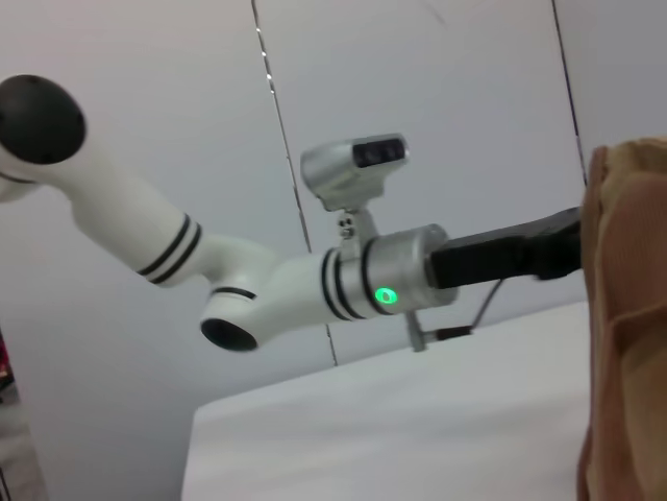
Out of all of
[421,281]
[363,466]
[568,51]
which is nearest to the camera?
[421,281]

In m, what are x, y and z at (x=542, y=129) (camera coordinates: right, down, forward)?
(0.277, -0.167, 0.872)

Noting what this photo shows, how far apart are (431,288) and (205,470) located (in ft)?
0.96

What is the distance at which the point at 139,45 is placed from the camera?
785 mm

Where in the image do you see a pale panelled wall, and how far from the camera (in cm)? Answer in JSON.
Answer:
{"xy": [417, 84], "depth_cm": 84.1}

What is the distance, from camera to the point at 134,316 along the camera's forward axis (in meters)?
0.80

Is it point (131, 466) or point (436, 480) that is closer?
point (436, 480)

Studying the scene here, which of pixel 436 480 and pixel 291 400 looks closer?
pixel 436 480

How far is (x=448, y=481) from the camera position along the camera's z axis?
0.47 m

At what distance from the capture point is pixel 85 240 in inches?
30.80

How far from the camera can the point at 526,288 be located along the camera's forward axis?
0.88 m

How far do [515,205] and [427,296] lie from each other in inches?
18.01

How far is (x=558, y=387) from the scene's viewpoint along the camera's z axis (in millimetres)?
605

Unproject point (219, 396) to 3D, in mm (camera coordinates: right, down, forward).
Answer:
(-157, 187, 821)

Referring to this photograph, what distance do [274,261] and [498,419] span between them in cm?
24.3

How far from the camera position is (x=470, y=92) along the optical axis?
2.799ft

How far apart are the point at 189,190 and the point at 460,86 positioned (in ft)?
1.26

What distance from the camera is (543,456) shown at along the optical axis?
0.48 m
